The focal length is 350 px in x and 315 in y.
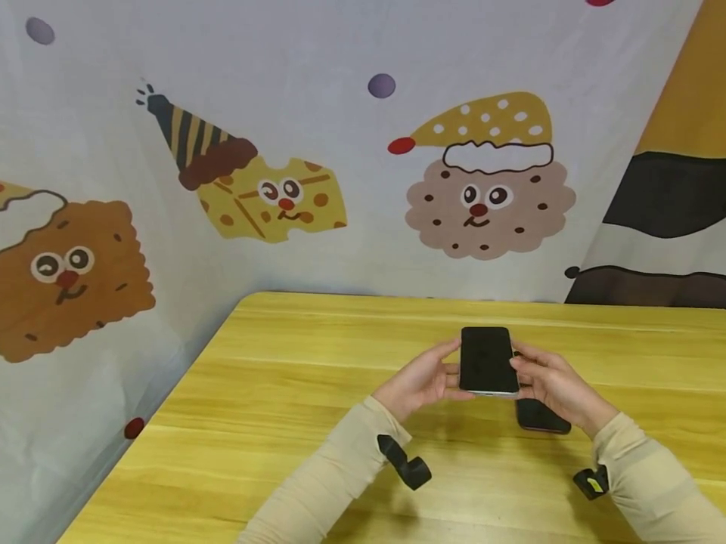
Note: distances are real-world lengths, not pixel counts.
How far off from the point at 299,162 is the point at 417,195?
0.679 feet

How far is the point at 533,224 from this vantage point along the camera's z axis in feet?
1.900

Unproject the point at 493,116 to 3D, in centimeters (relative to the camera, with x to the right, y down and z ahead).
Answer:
(18.0, -23.7, 47.5)

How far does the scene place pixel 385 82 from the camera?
0.473m

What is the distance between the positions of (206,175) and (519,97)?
1.710ft

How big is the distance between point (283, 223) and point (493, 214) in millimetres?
393

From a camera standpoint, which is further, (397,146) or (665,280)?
(665,280)

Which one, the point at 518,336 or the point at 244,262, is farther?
the point at 244,262

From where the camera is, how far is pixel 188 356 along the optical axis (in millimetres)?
689

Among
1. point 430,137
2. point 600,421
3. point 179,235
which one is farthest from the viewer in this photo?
point 179,235

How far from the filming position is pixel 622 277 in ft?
2.104

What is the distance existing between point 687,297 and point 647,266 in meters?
0.143

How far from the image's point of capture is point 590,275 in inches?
25.37

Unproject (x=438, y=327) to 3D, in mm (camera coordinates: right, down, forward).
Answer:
(145, 118, 671)

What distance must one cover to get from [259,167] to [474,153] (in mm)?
360

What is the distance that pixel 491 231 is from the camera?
605 mm

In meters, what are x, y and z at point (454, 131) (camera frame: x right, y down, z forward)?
(0.131, -0.222, 0.497)

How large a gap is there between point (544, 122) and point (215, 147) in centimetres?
51.3

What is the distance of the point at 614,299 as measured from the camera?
0.684 m

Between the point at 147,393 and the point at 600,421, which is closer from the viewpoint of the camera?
the point at 600,421

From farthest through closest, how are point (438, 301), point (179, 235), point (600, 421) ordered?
point (438, 301), point (179, 235), point (600, 421)

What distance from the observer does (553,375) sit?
38.4 cm

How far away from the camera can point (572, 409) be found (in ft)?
1.243
